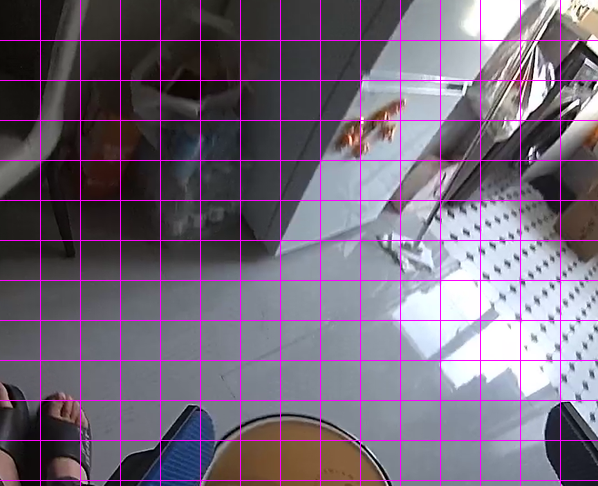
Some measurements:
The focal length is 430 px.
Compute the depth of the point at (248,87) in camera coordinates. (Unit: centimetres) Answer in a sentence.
Its depth is about 101.7 cm.
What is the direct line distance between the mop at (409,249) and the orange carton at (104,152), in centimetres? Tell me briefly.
98.9 cm or so.
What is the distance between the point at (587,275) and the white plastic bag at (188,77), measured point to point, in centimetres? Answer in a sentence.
It comes to 207.6 cm.
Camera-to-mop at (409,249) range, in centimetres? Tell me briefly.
Approximately 139.1 cm.
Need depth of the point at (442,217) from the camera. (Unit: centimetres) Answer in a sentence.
The depth is 161.9 cm.
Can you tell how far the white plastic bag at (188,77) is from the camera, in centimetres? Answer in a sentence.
Its depth is about 93.9 cm.
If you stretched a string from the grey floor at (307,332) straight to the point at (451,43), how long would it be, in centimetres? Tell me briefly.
Just about 76.7 cm.
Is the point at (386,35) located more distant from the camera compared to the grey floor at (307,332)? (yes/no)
no
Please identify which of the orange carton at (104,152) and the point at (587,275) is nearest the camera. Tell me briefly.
Should be the orange carton at (104,152).
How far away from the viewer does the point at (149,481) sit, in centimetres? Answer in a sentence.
That's 8.0 cm.
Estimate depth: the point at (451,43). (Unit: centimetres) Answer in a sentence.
It's 82.1 cm away.
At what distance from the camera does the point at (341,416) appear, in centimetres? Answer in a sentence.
It's about 93.1 cm away.
